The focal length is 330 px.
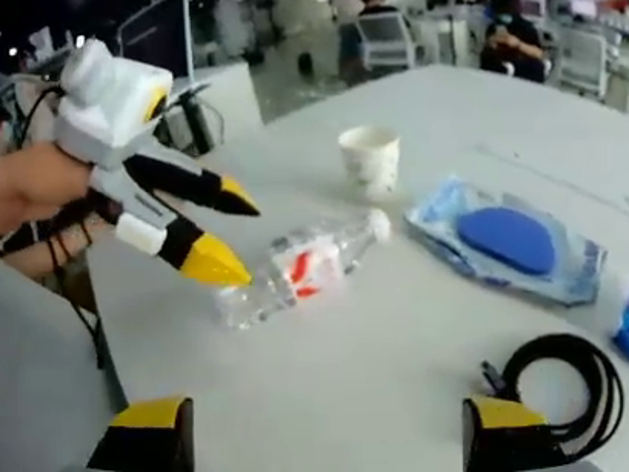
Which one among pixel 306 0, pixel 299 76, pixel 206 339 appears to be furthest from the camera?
pixel 299 76

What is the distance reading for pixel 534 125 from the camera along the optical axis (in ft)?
1.691

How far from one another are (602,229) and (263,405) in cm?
41.3

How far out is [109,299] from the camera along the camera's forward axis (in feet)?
1.162

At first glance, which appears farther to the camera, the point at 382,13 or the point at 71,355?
the point at 382,13

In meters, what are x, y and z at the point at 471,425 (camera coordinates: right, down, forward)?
(0.049, 0.058, 0.080)

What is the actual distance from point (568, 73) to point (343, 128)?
2729mm

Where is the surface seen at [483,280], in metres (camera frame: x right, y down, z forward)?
(0.155, 0.039, 0.269)

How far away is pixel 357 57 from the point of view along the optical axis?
2.800 metres

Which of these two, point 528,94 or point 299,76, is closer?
point 528,94

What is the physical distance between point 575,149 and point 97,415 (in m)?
0.765

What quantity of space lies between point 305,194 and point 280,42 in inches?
180.66

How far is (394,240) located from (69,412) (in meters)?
0.364

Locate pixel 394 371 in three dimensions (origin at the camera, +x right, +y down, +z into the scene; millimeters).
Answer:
(60, 100, 223)

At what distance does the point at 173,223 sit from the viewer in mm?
199

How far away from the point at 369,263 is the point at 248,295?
121 millimetres

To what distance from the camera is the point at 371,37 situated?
95.78 inches

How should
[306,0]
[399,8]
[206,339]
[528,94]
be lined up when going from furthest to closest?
[306,0]
[399,8]
[528,94]
[206,339]

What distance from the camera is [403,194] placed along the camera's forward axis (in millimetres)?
397

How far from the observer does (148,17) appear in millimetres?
605

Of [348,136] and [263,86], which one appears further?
[263,86]

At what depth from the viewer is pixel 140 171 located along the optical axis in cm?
22.9

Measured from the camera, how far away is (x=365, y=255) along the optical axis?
326mm
